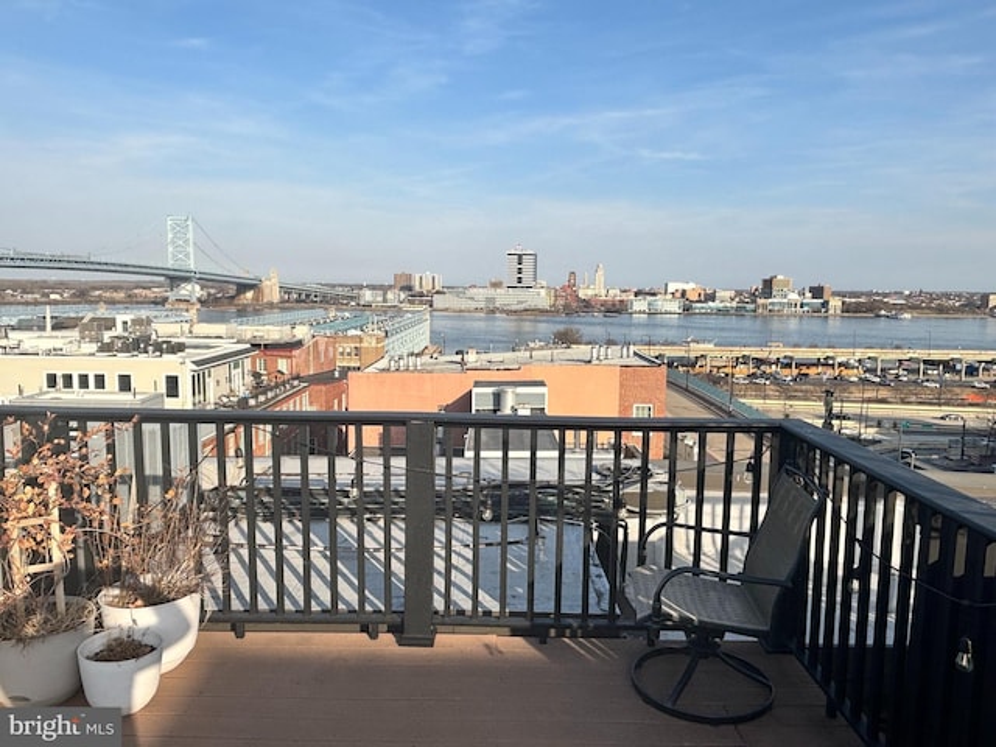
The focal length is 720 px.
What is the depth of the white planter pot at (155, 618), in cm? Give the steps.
Edge pixels: (99, 614), (201, 614)
Physical span ≈ 28.1 cm
Apparent span = 201 − 99 = 102 px
Distance from the camera = focal length × physical span ÷ apparent span = 720 × 28.1 ÷ 102 = 198.4 cm
